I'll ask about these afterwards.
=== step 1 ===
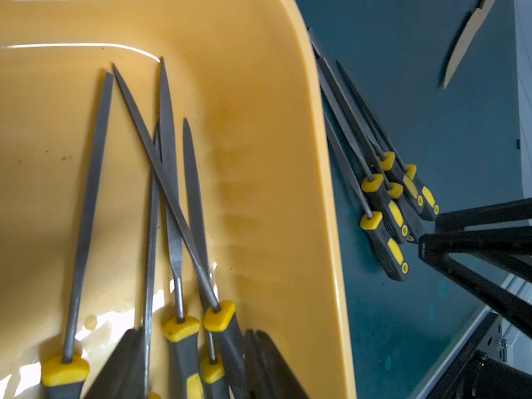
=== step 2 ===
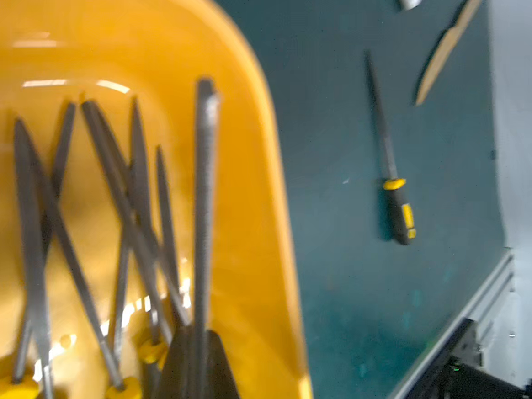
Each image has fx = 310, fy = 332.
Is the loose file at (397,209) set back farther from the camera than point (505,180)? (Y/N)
N.

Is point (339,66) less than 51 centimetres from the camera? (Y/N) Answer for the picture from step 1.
Y.

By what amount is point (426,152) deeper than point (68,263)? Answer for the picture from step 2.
Close to 25.1 centimetres.

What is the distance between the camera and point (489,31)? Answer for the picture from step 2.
Roughly 48.9 centimetres.

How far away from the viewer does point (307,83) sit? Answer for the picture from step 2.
22.9 centimetres, roughly.

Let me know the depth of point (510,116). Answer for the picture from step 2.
54.6 centimetres.

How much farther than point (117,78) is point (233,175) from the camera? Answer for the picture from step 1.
The gap is 2.4 centimetres.

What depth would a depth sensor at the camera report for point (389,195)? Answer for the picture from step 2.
That's 31.1 centimetres.

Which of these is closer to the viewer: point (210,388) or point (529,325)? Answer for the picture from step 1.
Point (210,388), it seems.

